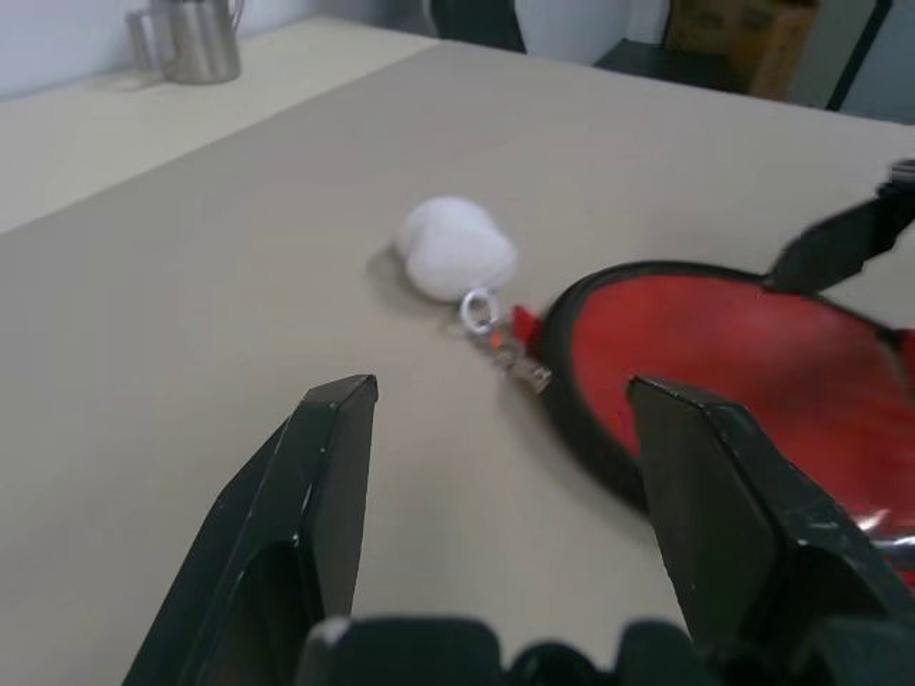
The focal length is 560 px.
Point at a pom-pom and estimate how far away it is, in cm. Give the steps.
Location: (455, 247)
Edge pixels: (413, 283), (493, 219)
Size in pixels = √((493 - 413)² + (283 - 219)²) = 102 px
Actual size ≈ 5.4 cm
Depth = focal length · actual size / size in pixels = 560 · 5.4 / 102 = 29.6 cm
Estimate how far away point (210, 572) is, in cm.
5.9
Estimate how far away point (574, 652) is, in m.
0.060
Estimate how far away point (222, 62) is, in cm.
54.0
